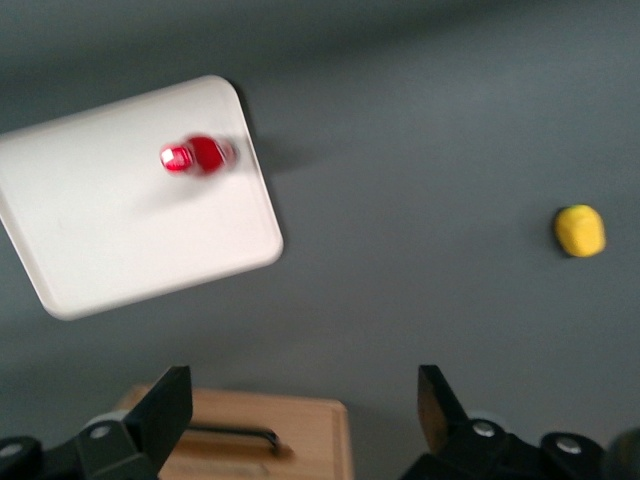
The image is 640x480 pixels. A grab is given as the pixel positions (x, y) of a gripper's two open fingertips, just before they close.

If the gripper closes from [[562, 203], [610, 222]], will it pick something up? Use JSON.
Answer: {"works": false, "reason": "slips"}

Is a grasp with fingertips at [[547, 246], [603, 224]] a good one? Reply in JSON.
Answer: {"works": true}

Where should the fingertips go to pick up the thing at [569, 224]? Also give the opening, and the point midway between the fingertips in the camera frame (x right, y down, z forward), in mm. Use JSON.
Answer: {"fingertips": [[554, 249], [591, 205]], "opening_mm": 82, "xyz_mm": [370, -19, 568]}

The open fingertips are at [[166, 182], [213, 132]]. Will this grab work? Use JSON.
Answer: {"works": true}

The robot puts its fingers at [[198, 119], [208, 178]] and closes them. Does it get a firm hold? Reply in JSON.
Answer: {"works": false, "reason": "slips"}

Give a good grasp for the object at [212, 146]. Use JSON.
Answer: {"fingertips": [[191, 128], [199, 184]]}

